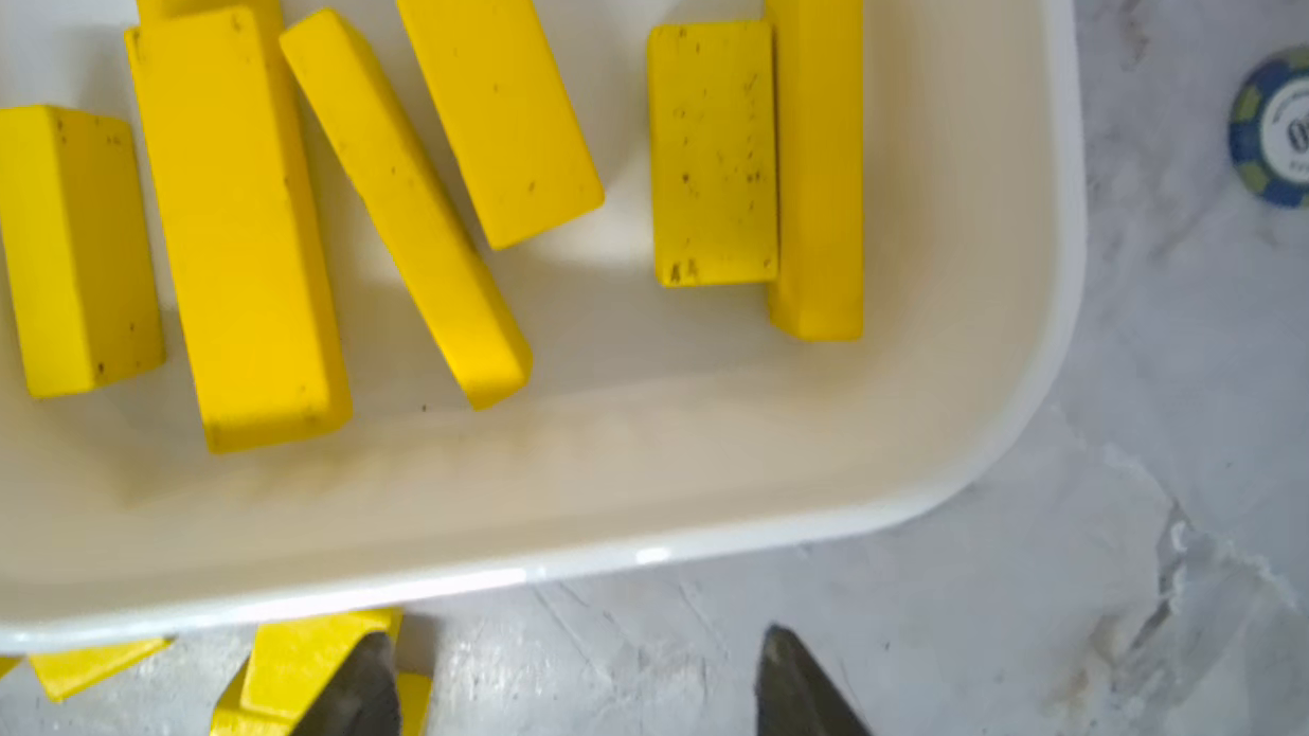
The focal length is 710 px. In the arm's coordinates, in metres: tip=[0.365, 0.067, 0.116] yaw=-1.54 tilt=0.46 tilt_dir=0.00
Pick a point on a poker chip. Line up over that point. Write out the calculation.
Poker chip: pixel (1303, 128)
Where the gripper would land: (580, 562)
Error right in the image ≈ 0.198 m
Error up in the image ≈ 0.087 m
Image right, in the arm's axes = (cos(yaw), sin(yaw)) = (cos(-1.54), sin(-1.54)) = (0.031, -1.000)
Image up, in the arm's axes = (-sin(yaw), cos(yaw)) = (1.000, 0.031)
Move = error right * image right + error up * image up = 0.198 * (0.031, -1.000) + 0.087 * (1.000, 0.031) = (0.093, -0.195) m
New position = tip + move = (0.365, 0.067) + (0.093, -0.195) = (0.458, -0.128) m
Length of the move = sqrt(0.093^2 + (-0.195)^2) = 0.216 m
Lined up to begin with (within 0.02 m)? 0.216 >= 0.02, so no
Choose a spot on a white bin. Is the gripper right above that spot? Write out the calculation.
White bin: pixel (346, 591)
Where the gripper would land: (580, 562)
Error right in the image ≈ -0.041 m
Error up in the image ≈ -0.005 m
Image right, in the arm's axes = (cos(yaw), sin(yaw)) = (cos(-1.54), sin(-1.54)) = (0.031, -1.000)
Image up, in the arm's axes = (-sin(yaw), cos(yaw)) = (1.000, 0.031)
Move = error right * image right + error up * image up = -0.041 * (0.031, -1.000) + (-0.005) * (1.000, 0.031) = (-0.006, 0.041) m
New position = tip + move = (0.365, 0.067) + (-0.006, 0.041) = (0.359, 0.108) m
Length of the move = sqrt((-0.006)^2 + 0.041^2) = 0.041 m
Lined up (within 0.02 m)? 0.041 >= 0.02, so no
